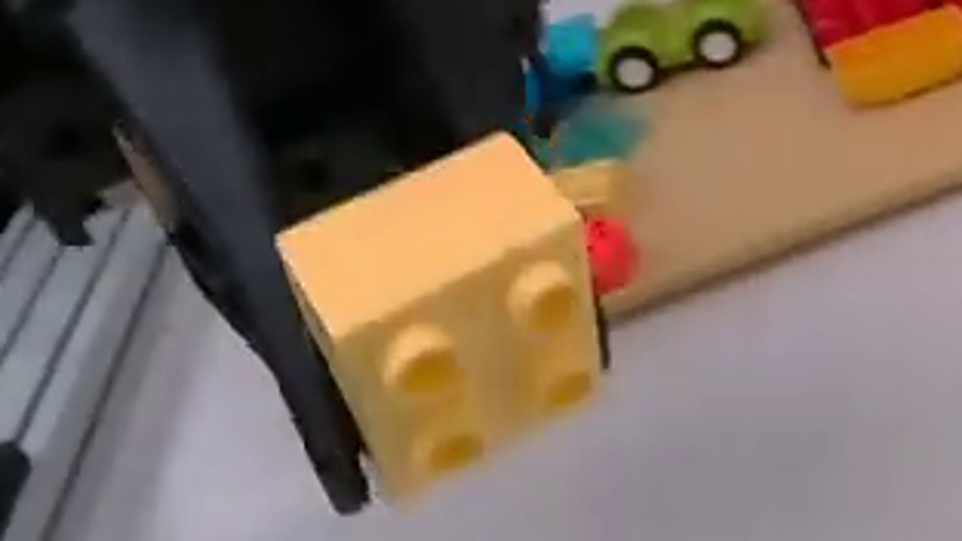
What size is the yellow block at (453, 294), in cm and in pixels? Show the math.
True size ~ 3.4 cm
Edge pixels: (401, 176), (516, 434)
Size in the image = sqrt((516 - 401)**2 + (434 - 176)**2) = 282 px
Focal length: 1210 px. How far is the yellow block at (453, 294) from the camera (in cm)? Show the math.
Distance = focal length * true size / size in the image = 1210 * 3.4 / 282 = 14.6 cm
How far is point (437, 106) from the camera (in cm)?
18.0
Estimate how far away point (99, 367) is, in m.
0.601
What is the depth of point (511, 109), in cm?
17.4
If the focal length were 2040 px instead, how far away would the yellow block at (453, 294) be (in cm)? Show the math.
Distance = focal length * true size / size in the image = 2040 * 3.4 / 282 = 24.6 cm
